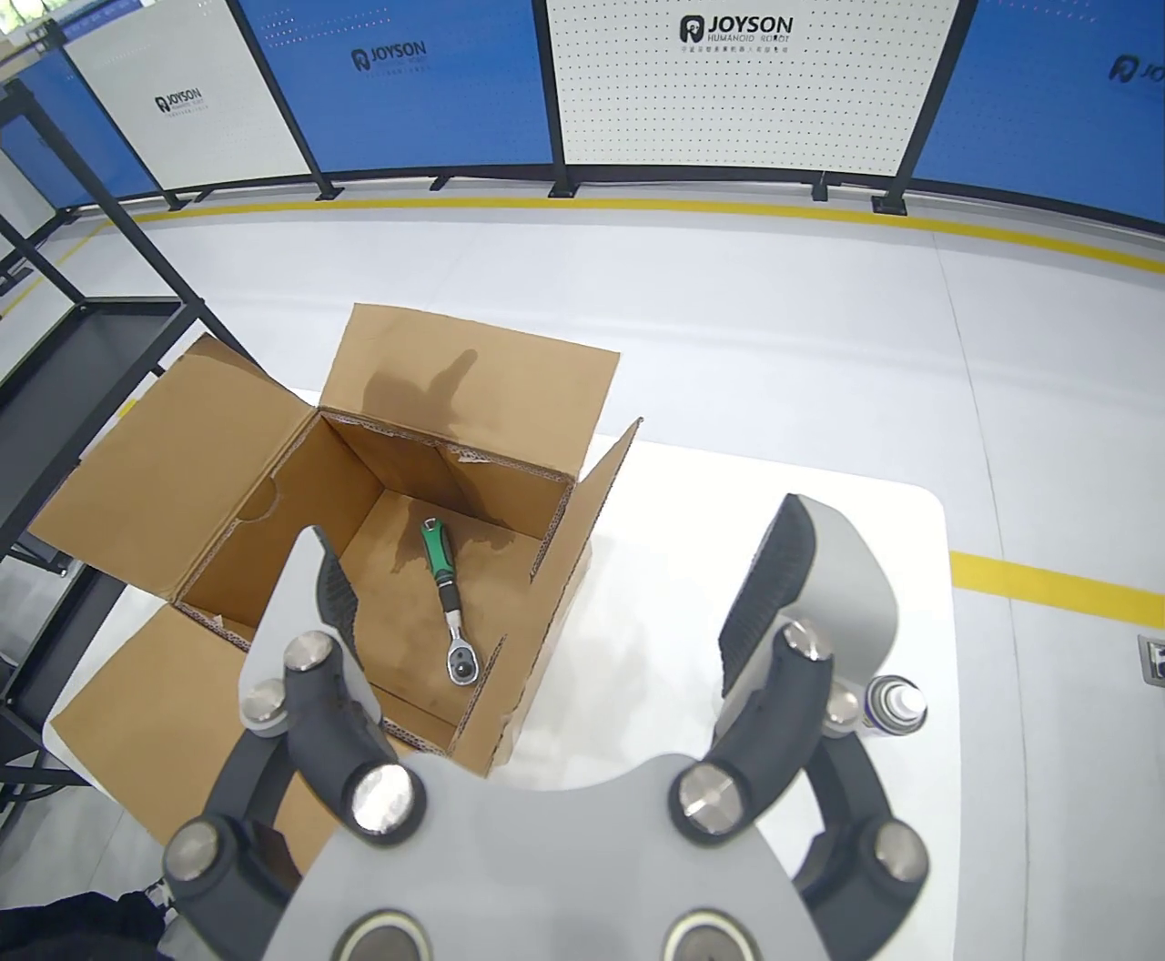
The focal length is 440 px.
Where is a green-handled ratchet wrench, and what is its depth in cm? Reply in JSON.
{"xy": [462, 662], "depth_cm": 43.9}
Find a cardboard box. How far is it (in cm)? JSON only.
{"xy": [471, 425], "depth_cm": 39.5}
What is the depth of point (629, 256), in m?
1.791
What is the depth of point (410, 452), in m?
0.458
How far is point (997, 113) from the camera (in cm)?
139.6
